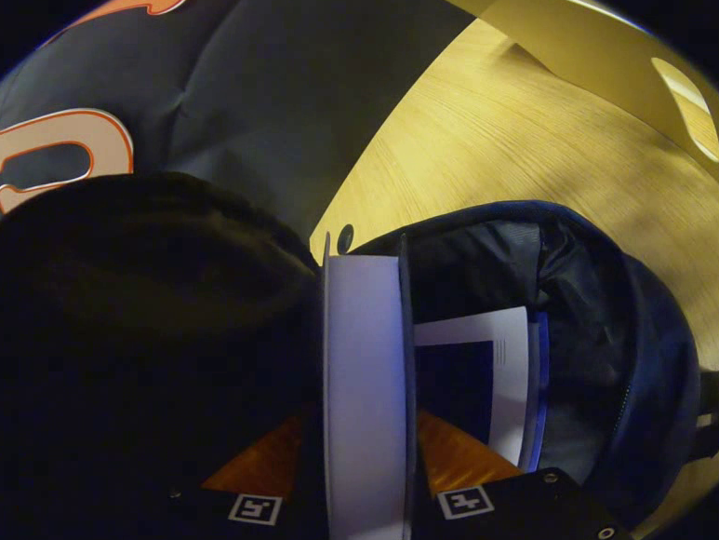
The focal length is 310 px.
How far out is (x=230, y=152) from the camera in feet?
1.364

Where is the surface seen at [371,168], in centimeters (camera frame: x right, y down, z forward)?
(2.1, -19.4, 47.5)

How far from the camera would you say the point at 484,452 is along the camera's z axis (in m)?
0.088

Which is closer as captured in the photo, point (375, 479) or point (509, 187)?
point (375, 479)

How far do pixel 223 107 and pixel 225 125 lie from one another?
3.7cm

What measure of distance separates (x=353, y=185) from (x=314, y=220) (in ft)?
0.428

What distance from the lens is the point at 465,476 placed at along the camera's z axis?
7.4 cm

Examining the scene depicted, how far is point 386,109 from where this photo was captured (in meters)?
0.439

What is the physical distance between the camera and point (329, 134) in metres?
0.456

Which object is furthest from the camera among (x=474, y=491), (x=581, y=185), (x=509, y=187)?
(x=509, y=187)

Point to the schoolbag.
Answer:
(588, 327)

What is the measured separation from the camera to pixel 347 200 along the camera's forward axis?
0.530 metres

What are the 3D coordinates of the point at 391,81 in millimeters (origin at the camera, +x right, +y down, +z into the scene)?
(53, -345, 388)

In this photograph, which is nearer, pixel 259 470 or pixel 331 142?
pixel 259 470

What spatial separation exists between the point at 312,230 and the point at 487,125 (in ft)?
1.420

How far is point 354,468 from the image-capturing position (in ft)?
0.294

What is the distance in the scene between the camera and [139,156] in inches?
13.13

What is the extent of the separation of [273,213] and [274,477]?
20.82 inches
